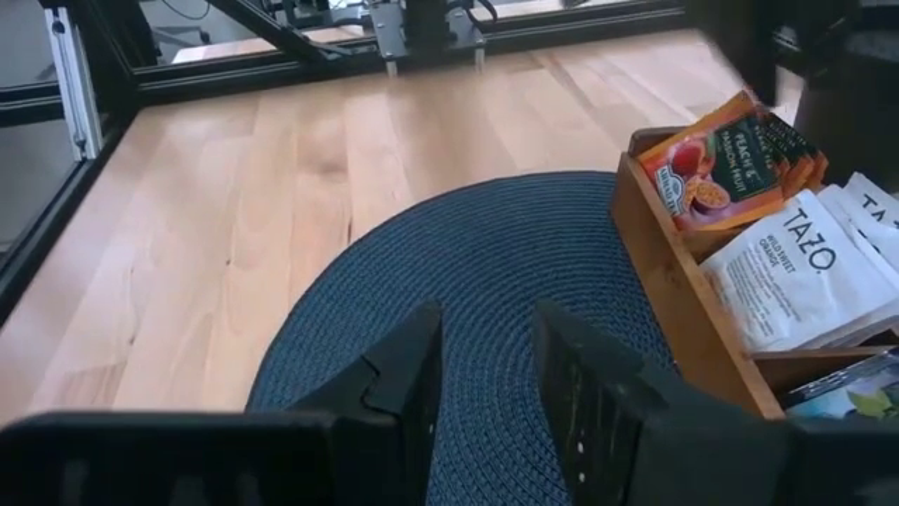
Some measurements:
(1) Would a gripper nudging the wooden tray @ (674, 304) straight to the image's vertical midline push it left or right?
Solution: left
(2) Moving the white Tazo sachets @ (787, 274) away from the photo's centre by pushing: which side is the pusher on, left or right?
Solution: left
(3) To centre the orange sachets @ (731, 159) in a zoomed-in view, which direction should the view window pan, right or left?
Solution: right
